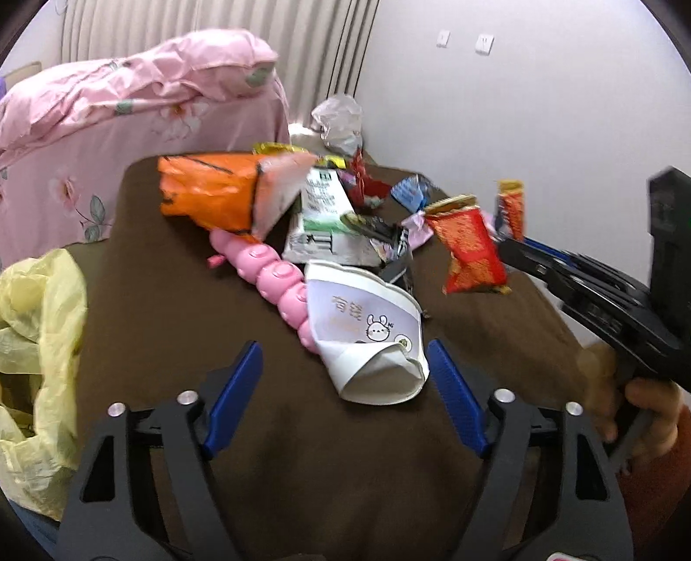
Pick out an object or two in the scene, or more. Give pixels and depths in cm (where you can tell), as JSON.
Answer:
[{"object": "crushed white paper cup", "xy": [369, 334], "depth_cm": 15.5}, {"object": "pink toy", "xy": [277, 276], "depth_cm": 18.0}, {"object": "table", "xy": [194, 330], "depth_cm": 15.4}, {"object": "yellow plastic bag", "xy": [36, 360]}, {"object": "orange packet", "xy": [216, 193], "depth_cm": 16.8}]

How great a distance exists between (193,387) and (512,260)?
215mm

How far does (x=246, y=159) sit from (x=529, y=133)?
84.2cm

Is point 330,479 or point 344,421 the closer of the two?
point 330,479

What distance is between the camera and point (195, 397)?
0.066m

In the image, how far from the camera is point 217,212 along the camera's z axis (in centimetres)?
17.1

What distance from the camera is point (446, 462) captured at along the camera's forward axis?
0.138 m

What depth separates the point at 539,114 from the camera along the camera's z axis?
536mm

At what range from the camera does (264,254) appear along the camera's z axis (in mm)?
189

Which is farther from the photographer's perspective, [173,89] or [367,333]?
[173,89]

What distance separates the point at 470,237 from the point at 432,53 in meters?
1.342

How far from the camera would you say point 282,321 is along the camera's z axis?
0.597 feet

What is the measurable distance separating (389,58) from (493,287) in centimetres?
181.4

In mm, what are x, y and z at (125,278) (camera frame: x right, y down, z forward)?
(-172, -1, 158)

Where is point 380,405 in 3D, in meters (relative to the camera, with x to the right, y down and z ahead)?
(0.023, 0.081, 0.160)

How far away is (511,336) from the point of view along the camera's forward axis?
24.6 cm

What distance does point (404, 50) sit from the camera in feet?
3.650

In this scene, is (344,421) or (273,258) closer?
(344,421)
